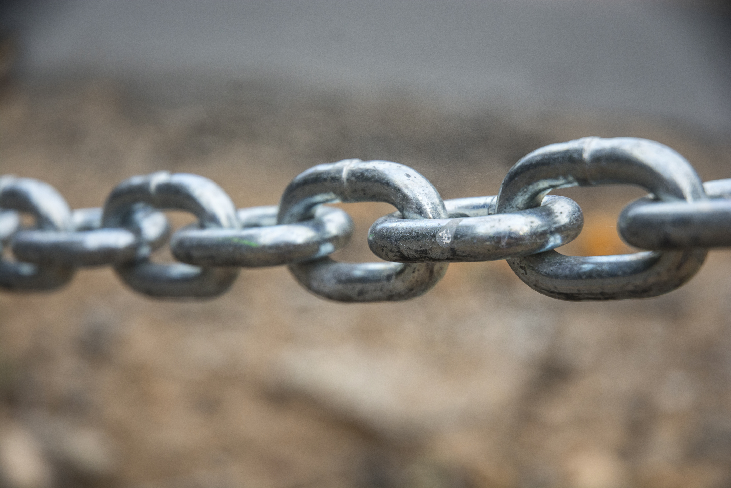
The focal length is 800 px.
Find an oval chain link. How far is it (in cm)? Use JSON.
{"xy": [599, 173], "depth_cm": 14.9}
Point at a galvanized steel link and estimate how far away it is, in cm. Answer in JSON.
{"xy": [476, 231], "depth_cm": 15.0}
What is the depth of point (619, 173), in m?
0.147
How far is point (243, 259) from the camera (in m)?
0.179
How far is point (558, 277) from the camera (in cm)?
15.5
